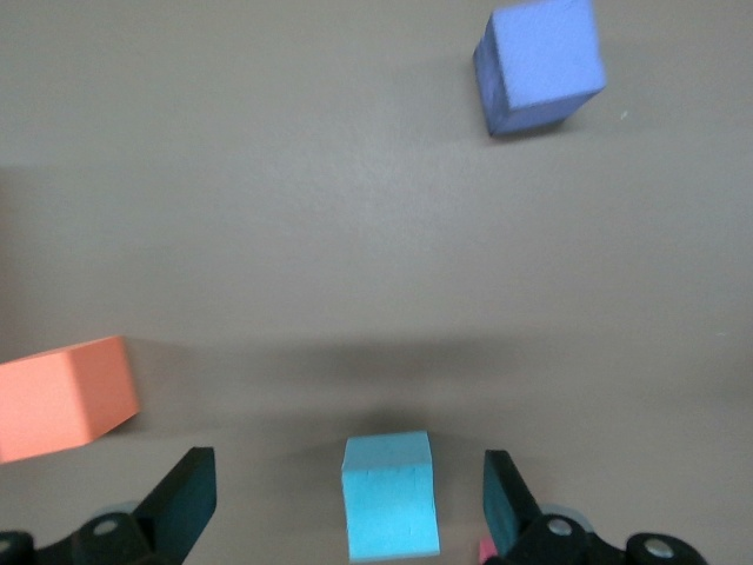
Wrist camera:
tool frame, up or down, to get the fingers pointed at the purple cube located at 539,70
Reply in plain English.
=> To aim directly at the purple cube located at 539,70, the end effector must shift, in its own frame, up.
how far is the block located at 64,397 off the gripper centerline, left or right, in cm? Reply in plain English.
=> Laterally, the block located at 64,397 lies away from the gripper tips by 19 centimeters to the left.
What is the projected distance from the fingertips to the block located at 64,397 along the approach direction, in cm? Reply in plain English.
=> Measured along the approach axis, the fingertips are short of the block located at 64,397 by 12 centimeters.
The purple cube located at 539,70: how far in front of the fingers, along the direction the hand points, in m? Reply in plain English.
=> Along the gripper's pointing direction, the purple cube located at 539,70 lies ahead of the fingertips by 0.12 meters.
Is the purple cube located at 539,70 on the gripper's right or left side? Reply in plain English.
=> With respect to the fingers, the purple cube located at 539,70 is located on the right.
